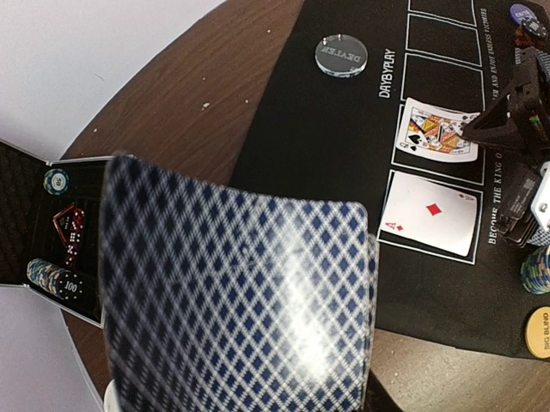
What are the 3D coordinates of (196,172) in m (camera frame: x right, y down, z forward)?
(-0.097, -0.047, 0.311)

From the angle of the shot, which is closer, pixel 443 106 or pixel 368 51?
pixel 443 106

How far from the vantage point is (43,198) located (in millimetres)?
339

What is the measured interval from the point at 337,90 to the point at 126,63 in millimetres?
340

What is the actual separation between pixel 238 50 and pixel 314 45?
0.348ft

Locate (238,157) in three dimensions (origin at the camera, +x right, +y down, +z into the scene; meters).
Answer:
(-0.048, -0.060, 0.301)

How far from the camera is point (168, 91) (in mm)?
358

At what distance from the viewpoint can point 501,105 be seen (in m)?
0.20

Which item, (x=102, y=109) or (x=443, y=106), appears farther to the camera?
(x=102, y=109)

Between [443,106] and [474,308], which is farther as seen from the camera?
[443,106]

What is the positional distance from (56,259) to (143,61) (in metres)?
0.34

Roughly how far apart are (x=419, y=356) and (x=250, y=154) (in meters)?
0.25

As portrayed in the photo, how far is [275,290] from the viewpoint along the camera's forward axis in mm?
58

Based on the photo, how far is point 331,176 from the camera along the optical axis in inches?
10.45

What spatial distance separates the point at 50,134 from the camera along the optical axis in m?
0.37

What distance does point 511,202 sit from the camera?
0.15 metres

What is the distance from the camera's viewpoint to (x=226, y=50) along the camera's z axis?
349mm
